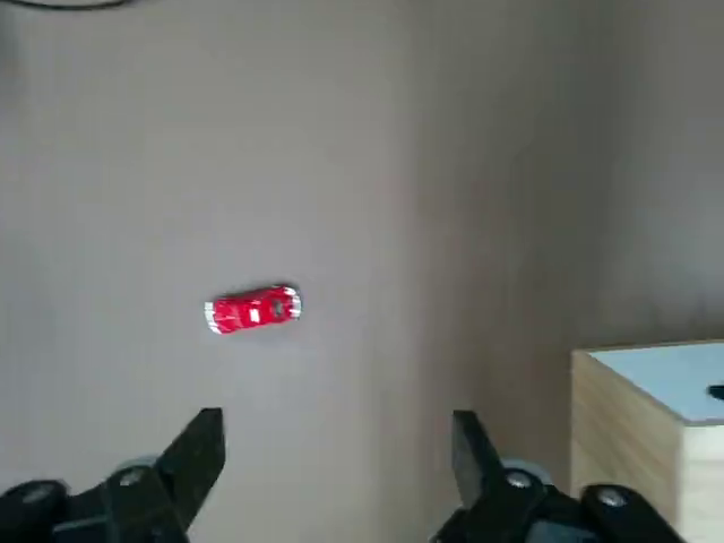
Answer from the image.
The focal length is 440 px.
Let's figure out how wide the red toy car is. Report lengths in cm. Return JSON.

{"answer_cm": 4.4}

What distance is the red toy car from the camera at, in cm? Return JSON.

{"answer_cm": 55.1}

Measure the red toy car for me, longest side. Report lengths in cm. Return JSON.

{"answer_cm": 12.2}

